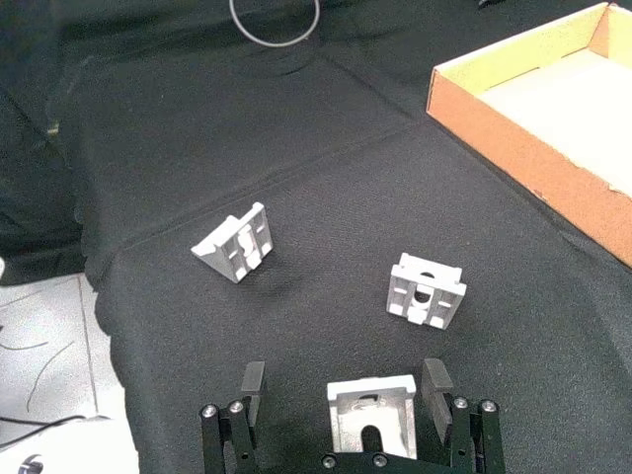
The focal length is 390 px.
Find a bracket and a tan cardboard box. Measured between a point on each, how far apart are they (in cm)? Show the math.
Bracket: pixel (235, 247), depth ≈ 21.2 cm
Tan cardboard box: pixel (538, 99), depth ≈ 33.3 cm
Offset across the image ≈ 26.8 cm
Depth offset = 33.3 − 21.2 = 12.1 cm
Total distance = √(offset across the image² + depth offset²) = √(26.8² + 12.1²) = 29.4 cm
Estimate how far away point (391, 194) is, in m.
0.274
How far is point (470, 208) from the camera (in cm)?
26.2
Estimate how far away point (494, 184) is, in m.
0.274
